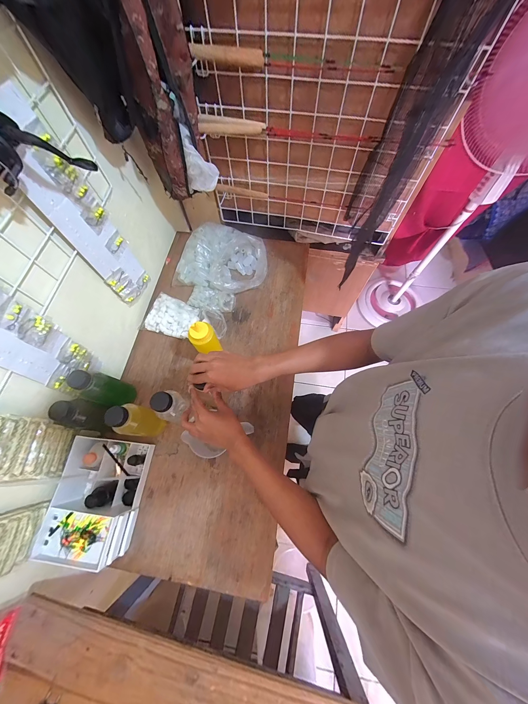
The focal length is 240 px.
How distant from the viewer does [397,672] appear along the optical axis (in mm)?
187

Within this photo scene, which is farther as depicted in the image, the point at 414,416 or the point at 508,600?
the point at 414,416

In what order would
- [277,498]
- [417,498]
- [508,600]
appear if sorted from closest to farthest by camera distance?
[508,600], [417,498], [277,498]

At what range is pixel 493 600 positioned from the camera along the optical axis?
0.490ft

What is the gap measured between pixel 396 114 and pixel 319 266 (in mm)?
515

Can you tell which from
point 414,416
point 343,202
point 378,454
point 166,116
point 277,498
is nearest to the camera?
point 414,416

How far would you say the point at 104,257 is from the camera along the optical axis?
53.6 centimetres

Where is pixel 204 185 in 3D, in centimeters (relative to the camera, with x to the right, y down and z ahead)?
(-15.4, -42.5, 61.4)

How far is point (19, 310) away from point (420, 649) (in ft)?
2.021

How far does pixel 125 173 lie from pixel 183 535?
0.881 metres

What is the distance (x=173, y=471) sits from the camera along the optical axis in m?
0.597

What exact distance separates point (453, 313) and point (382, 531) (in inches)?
9.09

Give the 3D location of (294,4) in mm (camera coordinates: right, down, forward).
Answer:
(55, -627, 433)

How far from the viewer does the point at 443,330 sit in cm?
26.0

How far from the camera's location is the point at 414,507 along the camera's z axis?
0.204 metres

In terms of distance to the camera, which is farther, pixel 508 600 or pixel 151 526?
pixel 151 526

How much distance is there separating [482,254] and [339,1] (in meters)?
1.451

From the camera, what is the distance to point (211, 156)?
0.691 m

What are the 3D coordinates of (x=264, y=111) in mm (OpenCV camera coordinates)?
(0, -578, 577)

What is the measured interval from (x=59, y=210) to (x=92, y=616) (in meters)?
0.741

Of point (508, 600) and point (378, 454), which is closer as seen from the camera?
point (508, 600)

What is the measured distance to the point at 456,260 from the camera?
1447 mm

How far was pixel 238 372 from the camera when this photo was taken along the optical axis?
1.418 ft
